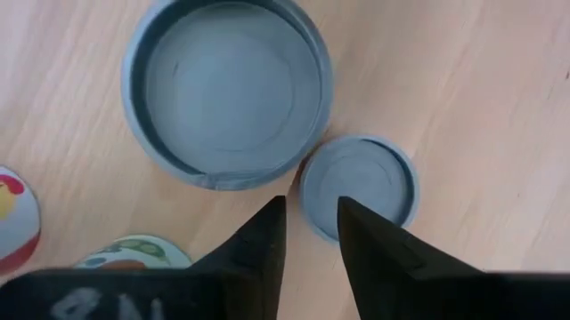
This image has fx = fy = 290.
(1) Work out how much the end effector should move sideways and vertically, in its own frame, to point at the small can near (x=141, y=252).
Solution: left by 3.0 inches, then down by 1.2 inches
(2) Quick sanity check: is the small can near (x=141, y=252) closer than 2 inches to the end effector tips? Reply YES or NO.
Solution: NO
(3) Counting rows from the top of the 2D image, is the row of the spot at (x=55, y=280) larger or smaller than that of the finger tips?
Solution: larger
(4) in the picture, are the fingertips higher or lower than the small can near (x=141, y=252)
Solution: higher
